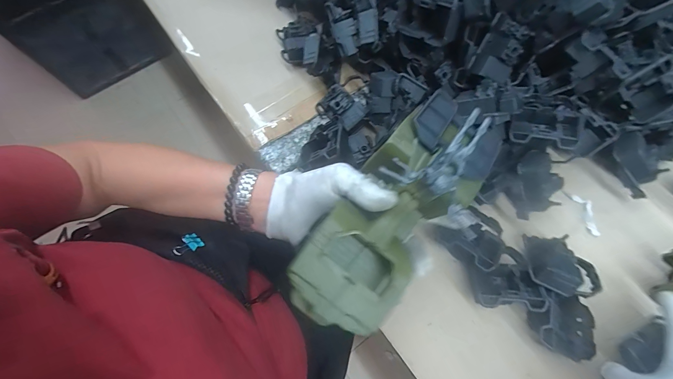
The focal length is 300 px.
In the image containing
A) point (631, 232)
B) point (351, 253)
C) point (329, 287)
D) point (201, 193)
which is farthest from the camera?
point (631, 232)

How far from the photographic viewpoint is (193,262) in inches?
13.05

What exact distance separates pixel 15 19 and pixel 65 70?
17.3cm

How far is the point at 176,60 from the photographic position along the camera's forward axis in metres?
1.214

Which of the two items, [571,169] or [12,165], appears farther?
[571,169]

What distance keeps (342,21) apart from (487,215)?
1.000 ft

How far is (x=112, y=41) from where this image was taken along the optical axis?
1098mm

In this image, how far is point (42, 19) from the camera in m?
0.937

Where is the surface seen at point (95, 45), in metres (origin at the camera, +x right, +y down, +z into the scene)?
(-0.855, -0.509, 1.072)

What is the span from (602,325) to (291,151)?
41.6cm

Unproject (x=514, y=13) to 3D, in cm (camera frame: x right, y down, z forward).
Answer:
(19.2, -18.9, 32.5)

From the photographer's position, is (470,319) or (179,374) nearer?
(179,374)

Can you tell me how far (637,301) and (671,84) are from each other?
23.9 centimetres

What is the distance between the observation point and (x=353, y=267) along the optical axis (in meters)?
0.239

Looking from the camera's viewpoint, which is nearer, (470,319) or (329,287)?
(329,287)

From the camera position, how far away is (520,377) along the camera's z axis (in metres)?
0.327

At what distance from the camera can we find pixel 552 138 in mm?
329

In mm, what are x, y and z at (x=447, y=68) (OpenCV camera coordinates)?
(133, -144, 361)

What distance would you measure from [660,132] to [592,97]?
0.089 m

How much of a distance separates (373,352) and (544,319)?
2.473 ft

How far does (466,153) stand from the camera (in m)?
0.201

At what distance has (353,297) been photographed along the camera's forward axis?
21.5 centimetres

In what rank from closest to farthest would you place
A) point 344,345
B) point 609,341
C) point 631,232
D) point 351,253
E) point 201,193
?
point 351,253 → point 201,193 → point 609,341 → point 631,232 → point 344,345
